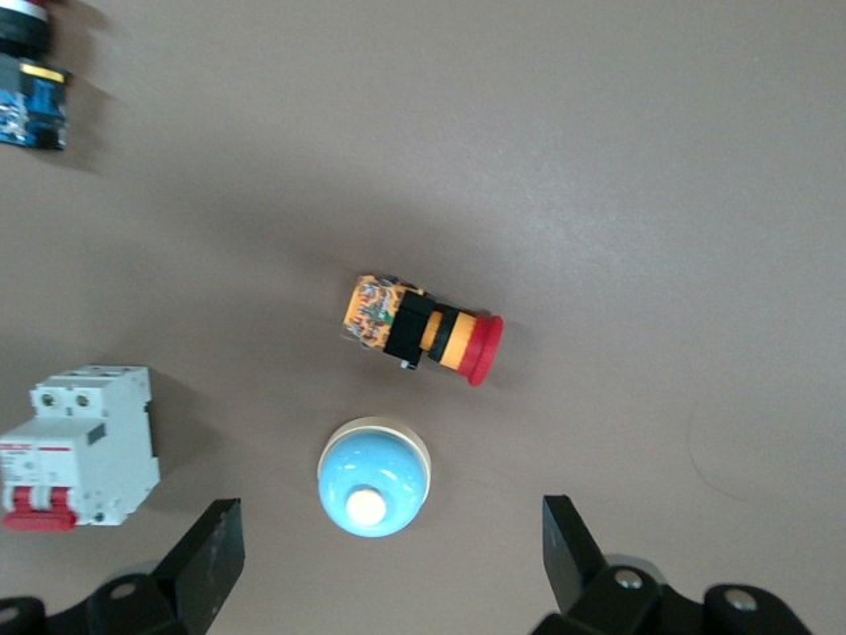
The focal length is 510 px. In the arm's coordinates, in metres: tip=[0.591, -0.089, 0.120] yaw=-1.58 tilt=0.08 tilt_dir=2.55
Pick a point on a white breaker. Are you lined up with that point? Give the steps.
White breaker: pixel (81, 466)
Where the gripper would land: (415, 383)
Error right in the image ≈ -0.154 m
Error up in the image ≈ -0.020 m
Image right, in the arm's axes = (cos(yaw), sin(yaw)) = (cos(-1.58), sin(-1.58)) = (-0.009, -1.000)
Image up, in the arm's axes = (-sin(yaw), cos(yaw)) = (1.000, -0.009)
Move = error right × image right + error up × image up = -0.154 × (-0.009, -1.000) + (-0.020) × (1.000, -0.009) = (-0.019, 0.154) m
New position = tip + move = (0.591, -0.089) + (-0.019, 0.154) = (0.572, 0.065) m
Length of the move = √((-0.019)² + 0.154²) = 0.155 m
Lined up (within 0.02 m)? 0.155 ≥ 0.02, so no
